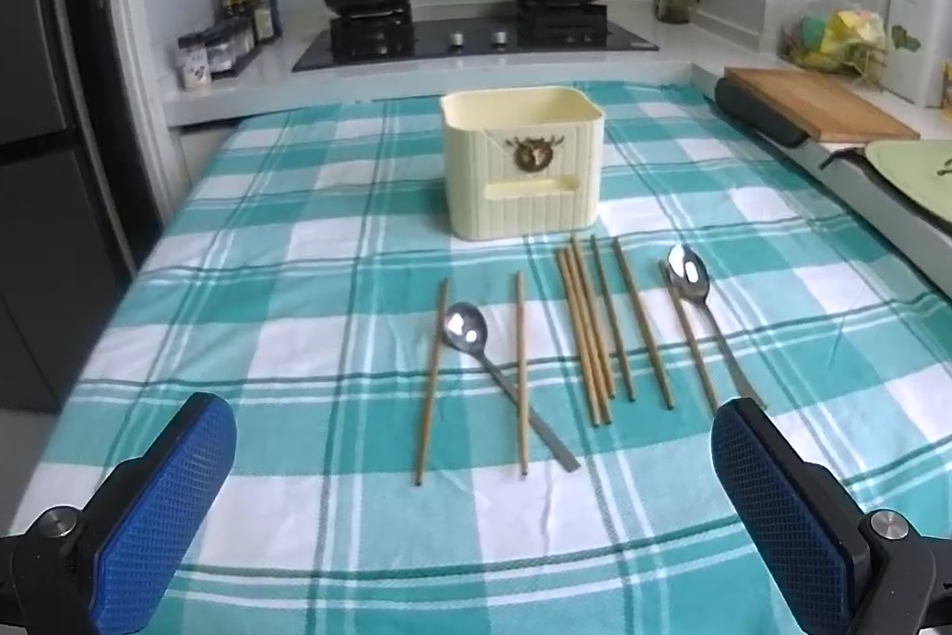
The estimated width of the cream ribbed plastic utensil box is 15.8 cm.
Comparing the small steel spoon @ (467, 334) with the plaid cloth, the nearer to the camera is the plaid cloth.
